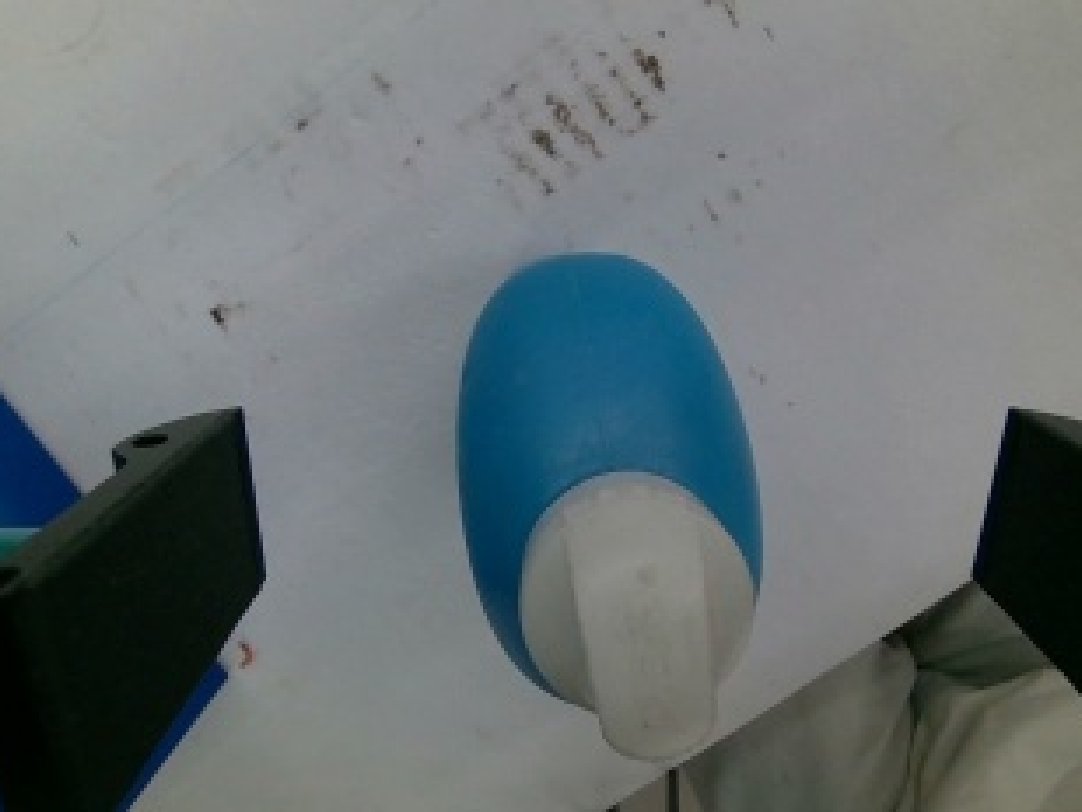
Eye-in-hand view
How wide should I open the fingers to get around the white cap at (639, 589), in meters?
My estimate is 0.033 meters.
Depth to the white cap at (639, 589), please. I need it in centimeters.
I'd say 9.7 centimeters.
